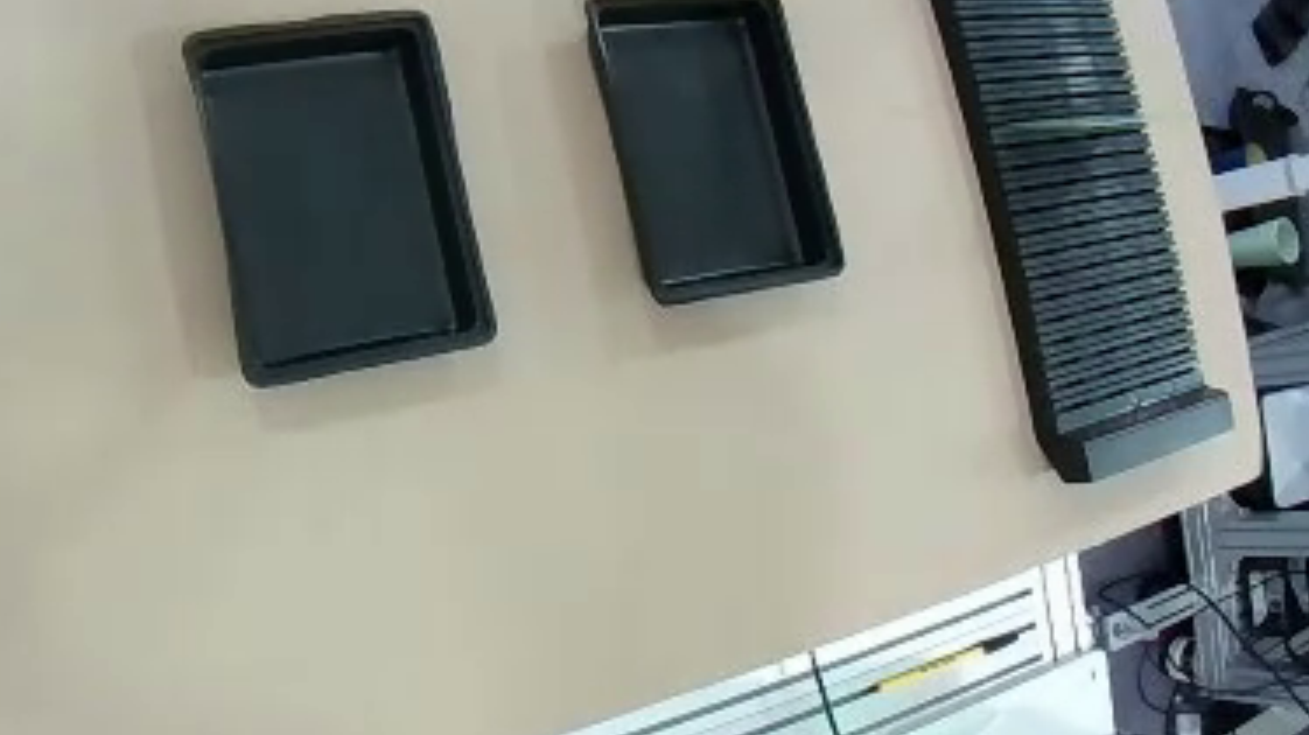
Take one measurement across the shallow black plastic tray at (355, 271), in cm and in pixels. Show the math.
Real span ≈ 13.0 cm
Edge pixels: (220, 212), (457, 169)
Span in the image = sqrt((457 - 220)^2 + (212 - 169)^2) = 241 px
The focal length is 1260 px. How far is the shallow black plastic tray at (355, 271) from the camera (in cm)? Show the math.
Depth = focal length * real span / span in the image = 1260 * 13.0 / 241 = 68.0 cm
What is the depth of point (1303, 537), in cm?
171.9
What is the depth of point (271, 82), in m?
0.655
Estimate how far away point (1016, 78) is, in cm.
81.0
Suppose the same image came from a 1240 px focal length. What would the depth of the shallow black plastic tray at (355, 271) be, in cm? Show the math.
Depth = focal length * real span / span in the image = 1240 * 13.0 / 241 = 66.9 cm
